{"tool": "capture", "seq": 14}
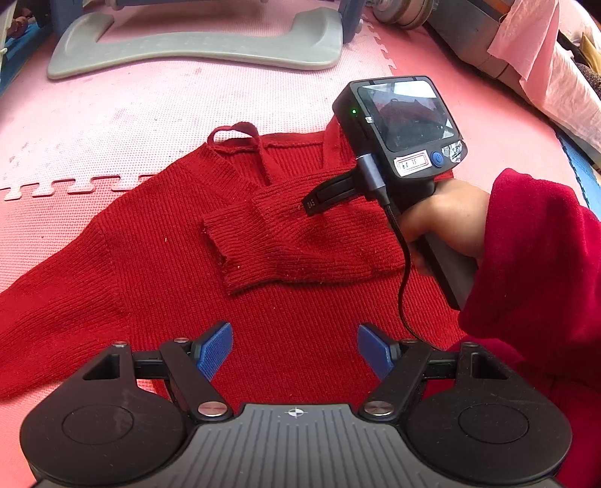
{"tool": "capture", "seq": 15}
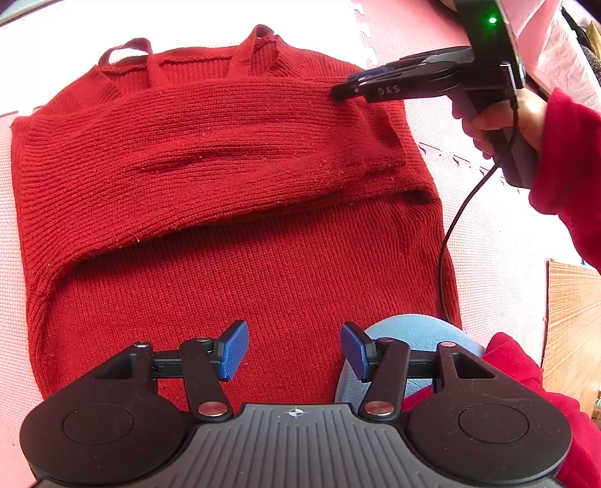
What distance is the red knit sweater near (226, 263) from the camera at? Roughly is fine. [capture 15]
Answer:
around 24 cm
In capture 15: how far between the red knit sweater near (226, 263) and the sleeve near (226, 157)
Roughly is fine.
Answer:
around 9 cm
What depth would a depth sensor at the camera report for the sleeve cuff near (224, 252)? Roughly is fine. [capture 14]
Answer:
around 30 cm
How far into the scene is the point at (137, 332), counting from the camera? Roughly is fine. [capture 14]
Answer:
around 26 cm
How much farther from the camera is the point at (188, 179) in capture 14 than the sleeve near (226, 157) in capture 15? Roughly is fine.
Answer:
10 cm
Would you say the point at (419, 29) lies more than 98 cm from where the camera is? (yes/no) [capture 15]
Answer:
no
